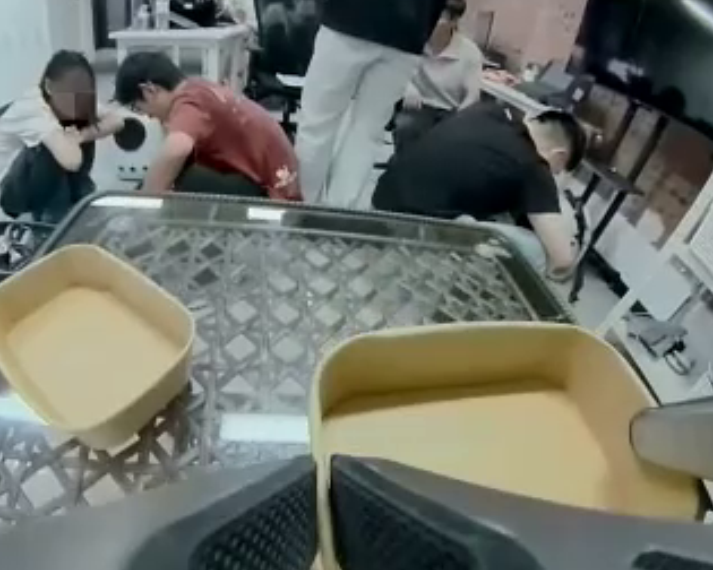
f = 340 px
Can you tell if the held container at (x=505, y=433) is more than 33cm away from the camera?
[a] No
[b] Yes
Answer: a
Estimate how far from the lens the surface at (x=35, y=236) is.
[a] 303cm
[b] 207cm
[c] 142cm
[d] 97cm
Answer: d
How far is the surface at (x=35, y=236) from the held container at (x=505, y=433)?
[a] 345cm
[b] 231cm
[c] 155cm
[d] 103cm
Answer: c
Between the surface at (x=100, y=476) and the surface at (x=66, y=80), how far is it?
[a] 80cm
[b] 141cm
Answer: b
Say which is nearer to the lens: the surface at (x=100, y=476) or the surface at (x=293, y=489).
[a] the surface at (x=100, y=476)
[b] the surface at (x=293, y=489)
Answer: b
I want to know how far the surface at (x=453, y=154) is from the camera.
[a] 97cm
[b] 45cm
[c] 21cm
[d] 10cm
Answer: a
need distance the surface at (x=367, y=265) to the surface at (x=293, y=489)
[a] 32cm
[b] 22cm
[c] 70cm
[d] 48cm
Answer: a
